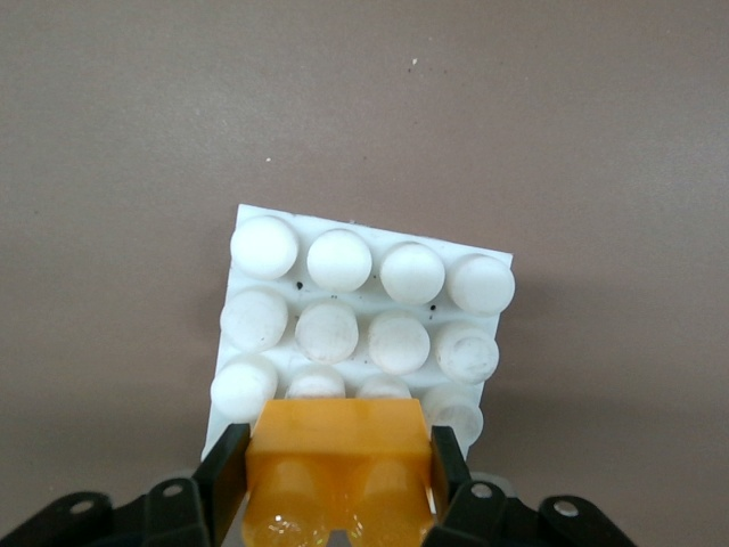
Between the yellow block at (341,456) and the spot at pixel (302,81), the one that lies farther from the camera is the spot at pixel (302,81).
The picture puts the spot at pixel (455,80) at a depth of 7.8 inches.
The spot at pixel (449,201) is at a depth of 8.1 inches.
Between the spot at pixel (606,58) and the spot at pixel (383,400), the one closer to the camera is the spot at pixel (383,400).
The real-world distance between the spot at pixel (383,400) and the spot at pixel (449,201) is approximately 3.8 inches.
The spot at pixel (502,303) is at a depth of 7.5 inches.
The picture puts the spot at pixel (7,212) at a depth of 7.6 inches.
